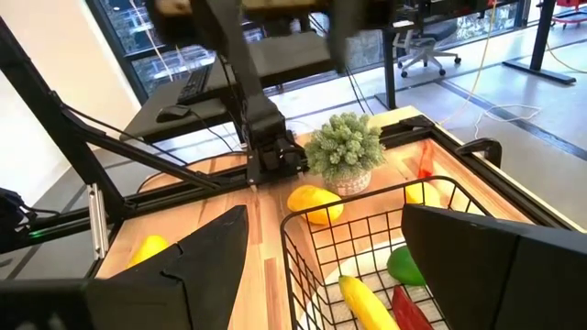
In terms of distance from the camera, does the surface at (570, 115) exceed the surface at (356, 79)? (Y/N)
N
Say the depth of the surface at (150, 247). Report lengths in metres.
0.48 m
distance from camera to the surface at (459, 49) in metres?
3.75 m
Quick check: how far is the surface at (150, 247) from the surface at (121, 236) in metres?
0.19 m
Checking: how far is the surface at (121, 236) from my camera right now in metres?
0.62 m
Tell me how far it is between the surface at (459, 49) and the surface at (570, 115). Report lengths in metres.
1.93 m
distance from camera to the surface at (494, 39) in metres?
3.81 m
